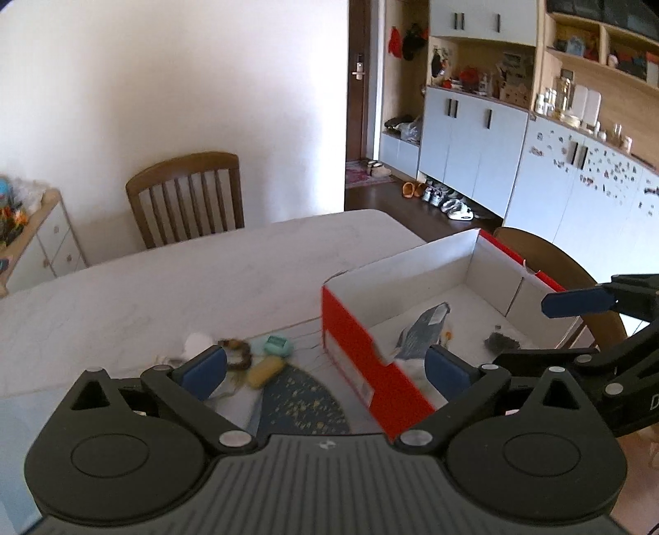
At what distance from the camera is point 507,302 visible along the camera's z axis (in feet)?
1.362

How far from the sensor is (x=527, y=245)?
0.591m

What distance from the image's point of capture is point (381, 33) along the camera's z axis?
7.314ft

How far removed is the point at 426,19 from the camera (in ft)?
6.764

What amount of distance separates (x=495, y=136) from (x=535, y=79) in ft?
1.736

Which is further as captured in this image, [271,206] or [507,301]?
[271,206]

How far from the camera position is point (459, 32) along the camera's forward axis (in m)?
1.572

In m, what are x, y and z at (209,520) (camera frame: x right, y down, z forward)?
(-0.019, 0.040, 0.035)

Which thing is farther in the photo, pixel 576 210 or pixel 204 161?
pixel 576 210

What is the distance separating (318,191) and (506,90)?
1.633 m

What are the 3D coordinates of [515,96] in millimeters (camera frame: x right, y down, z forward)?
(1307, -1227, 1579)

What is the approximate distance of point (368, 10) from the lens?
7.080ft

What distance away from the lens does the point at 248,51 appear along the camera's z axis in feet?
3.000

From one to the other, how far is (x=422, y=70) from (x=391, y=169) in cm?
108.2

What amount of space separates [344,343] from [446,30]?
250.1cm

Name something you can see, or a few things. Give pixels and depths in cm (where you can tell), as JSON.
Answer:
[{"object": "brown ring", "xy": [239, 354]}, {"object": "grey packet", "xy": [424, 329], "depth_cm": 35.2}, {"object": "red cardboard box", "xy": [358, 349], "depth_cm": 29.6}, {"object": "white table", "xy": [185, 280], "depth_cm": 50.0}, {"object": "dark blue speckled mat", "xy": [301, 403], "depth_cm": 33.0}]

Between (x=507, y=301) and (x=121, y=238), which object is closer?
(x=507, y=301)

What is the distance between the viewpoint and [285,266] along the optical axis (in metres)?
0.531
